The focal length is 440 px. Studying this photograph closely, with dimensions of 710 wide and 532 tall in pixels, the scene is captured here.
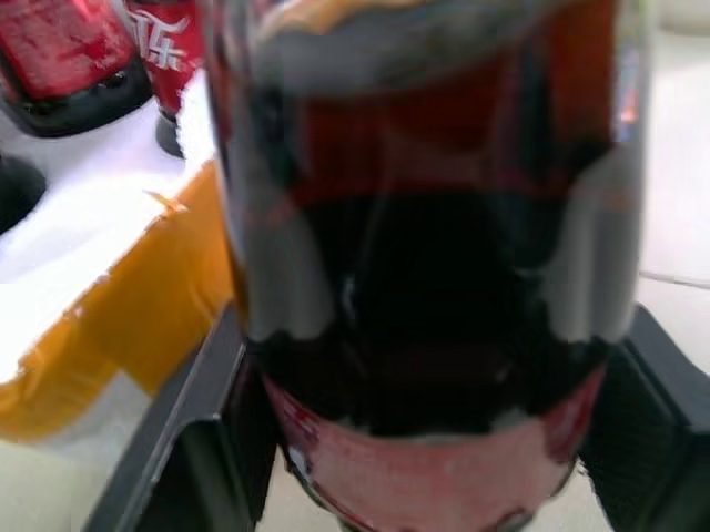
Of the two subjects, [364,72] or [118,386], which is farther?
[118,386]

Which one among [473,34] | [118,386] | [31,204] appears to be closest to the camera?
[473,34]

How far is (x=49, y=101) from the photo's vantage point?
17.0 centimetres

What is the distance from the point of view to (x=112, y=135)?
0.181 metres

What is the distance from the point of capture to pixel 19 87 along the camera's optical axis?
6.49 inches

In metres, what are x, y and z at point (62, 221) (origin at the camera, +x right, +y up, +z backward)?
(-0.099, 0.015, -0.148)

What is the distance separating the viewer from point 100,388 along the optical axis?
0.072m

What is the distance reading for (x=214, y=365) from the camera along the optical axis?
0.061 m

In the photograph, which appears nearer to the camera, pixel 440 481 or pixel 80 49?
pixel 440 481

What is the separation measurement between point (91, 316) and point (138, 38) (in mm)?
114

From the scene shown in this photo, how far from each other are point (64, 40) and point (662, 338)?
207 millimetres

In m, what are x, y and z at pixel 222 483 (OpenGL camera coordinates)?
(-0.017, -0.029, -0.058)

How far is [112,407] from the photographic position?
76 mm

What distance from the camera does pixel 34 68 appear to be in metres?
0.163

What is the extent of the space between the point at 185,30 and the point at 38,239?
83mm

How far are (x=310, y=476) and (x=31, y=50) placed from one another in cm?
18.5

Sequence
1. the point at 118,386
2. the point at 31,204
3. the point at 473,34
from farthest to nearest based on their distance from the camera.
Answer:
1. the point at 31,204
2. the point at 118,386
3. the point at 473,34

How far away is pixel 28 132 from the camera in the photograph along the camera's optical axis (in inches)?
6.92

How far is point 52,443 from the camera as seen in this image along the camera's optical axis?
74 mm

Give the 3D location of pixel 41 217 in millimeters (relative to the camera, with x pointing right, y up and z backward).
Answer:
(-107, 17, -150)

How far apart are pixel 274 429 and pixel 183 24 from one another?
125 mm

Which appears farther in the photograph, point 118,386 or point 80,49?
point 80,49

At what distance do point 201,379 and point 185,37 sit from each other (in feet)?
0.390
